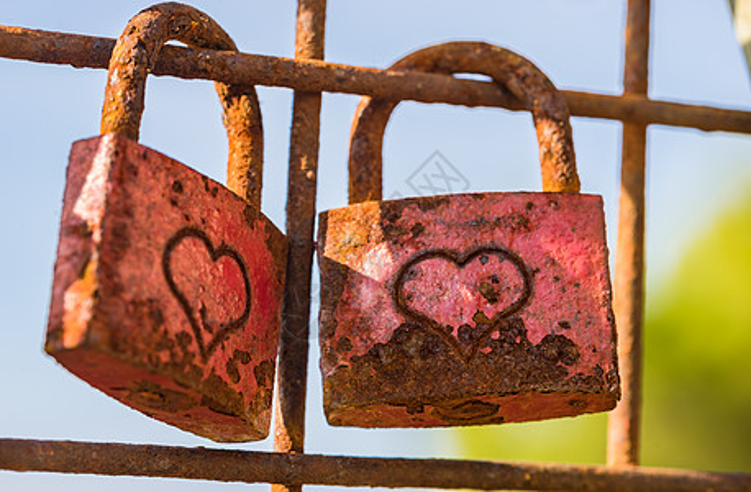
Question: Guess how far the pink rusty padlock @ <466, 282> is from the lens. Answer in inches. Return JSON.
Answer: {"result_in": 8.5}

Question: please estimate depth for the heart shape engraving @ <202, 309>
Answer in inches. Return JSON.
Answer: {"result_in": 7.8}

Question: How far is the metal shackle loop @ <469, 64> from me, looking through this camera, in inches? Return JSON.
Answer: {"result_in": 9.5}

